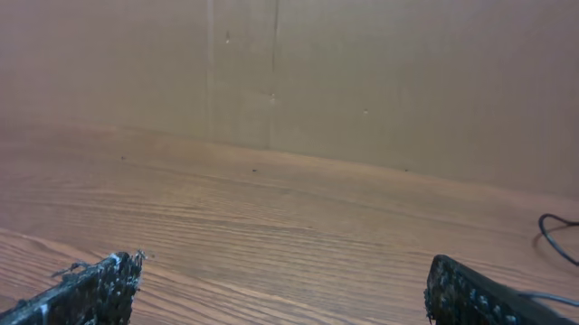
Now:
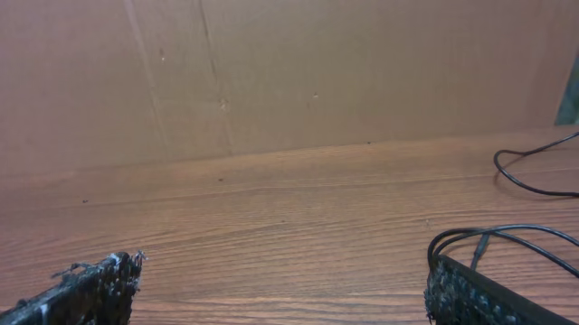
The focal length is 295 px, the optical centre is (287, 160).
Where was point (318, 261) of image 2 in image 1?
[339, 276]
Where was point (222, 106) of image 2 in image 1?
[271, 99]
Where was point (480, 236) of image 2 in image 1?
hidden
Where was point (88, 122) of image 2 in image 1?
[142, 84]
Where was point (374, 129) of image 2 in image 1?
[416, 159]
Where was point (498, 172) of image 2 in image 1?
[540, 236]
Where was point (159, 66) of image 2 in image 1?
[222, 48]
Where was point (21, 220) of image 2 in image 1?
[63, 161]
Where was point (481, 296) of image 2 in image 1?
on the gripper
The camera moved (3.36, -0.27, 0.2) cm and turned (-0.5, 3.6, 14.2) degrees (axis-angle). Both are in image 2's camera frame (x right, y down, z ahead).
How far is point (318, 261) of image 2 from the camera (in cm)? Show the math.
Match in image 1: (339, 276)
Lens distortion: small
With the camera's turn undone = (339, 276) rotated by (0.5, -3.6, -14.2) degrees = (346, 258)
Parallax in x = 346 - 318 = 28 px
Pixels from centre = 346 - 287 = 59 px
Depth = (focal length * move right - pixels from centre * move ahead) / parallax = (295 * 3.36 - 59 * 0.2) / 28 = (991.2 - 11.8) / 28 = 979.4 / 28 = 35.0 cm
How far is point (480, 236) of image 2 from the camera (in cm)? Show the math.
Match in image 1: hidden, so can't triangulate
Estimated depth ≈ 34.0 cm
